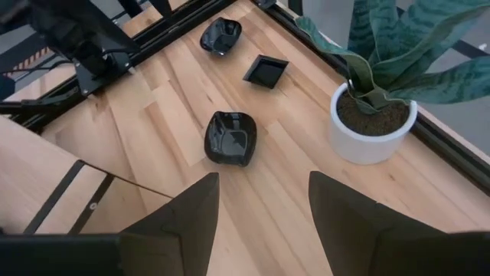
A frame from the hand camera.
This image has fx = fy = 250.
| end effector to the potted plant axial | 6 inches. |
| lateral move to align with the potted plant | 5 inches right. |
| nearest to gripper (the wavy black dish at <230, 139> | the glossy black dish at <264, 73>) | The wavy black dish. |
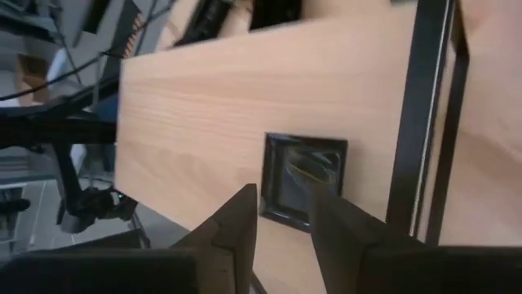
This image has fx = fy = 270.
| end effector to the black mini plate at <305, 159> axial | 3 inches. |
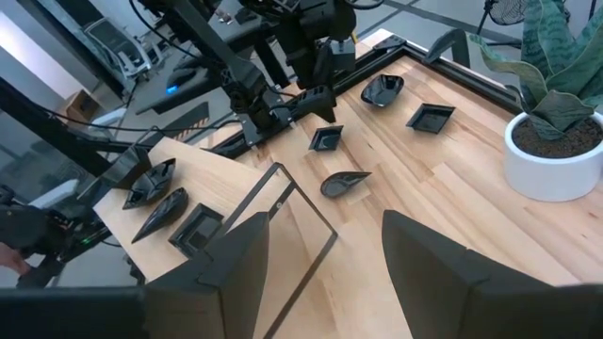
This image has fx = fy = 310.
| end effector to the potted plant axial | 9 inches. |
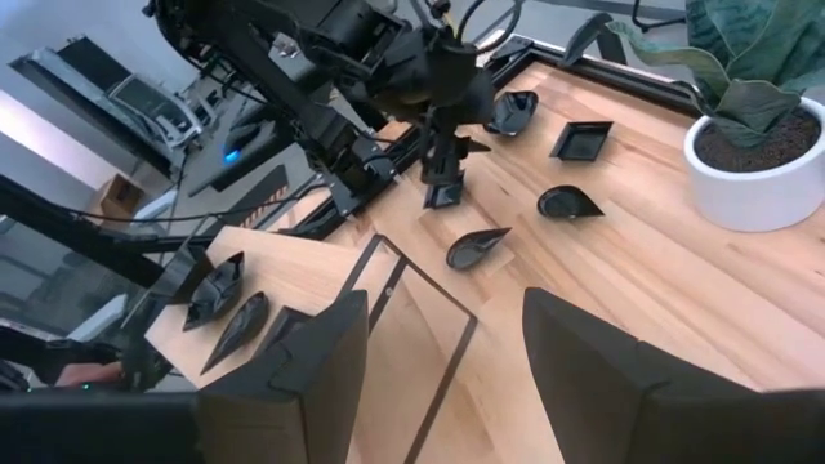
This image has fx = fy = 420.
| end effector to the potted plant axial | 8 inches. |
